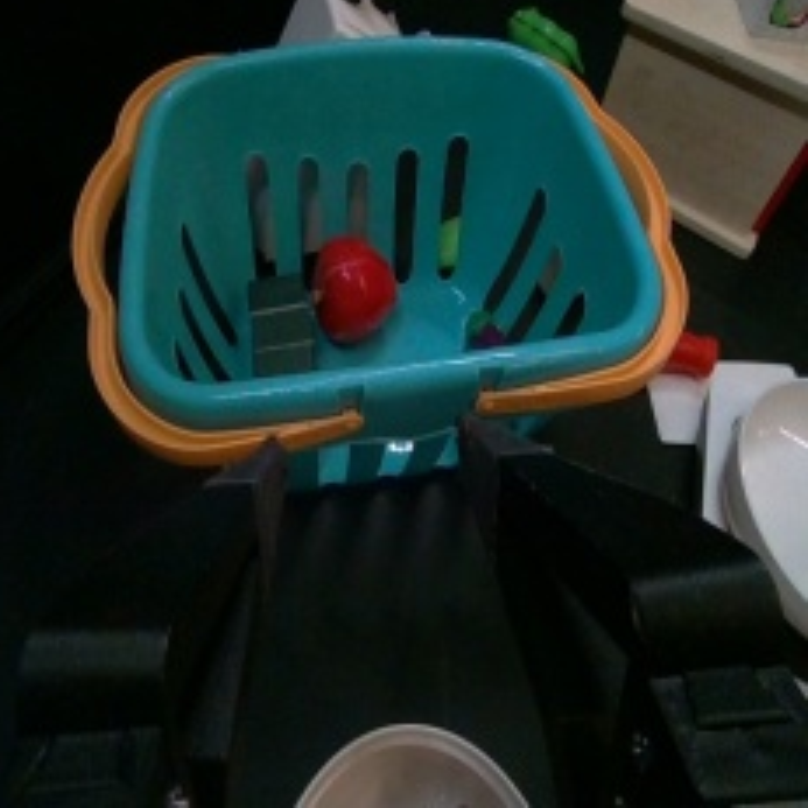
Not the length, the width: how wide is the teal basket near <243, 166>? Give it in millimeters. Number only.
236
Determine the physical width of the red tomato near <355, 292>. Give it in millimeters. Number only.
53
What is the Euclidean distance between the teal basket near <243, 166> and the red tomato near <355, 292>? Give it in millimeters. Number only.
90
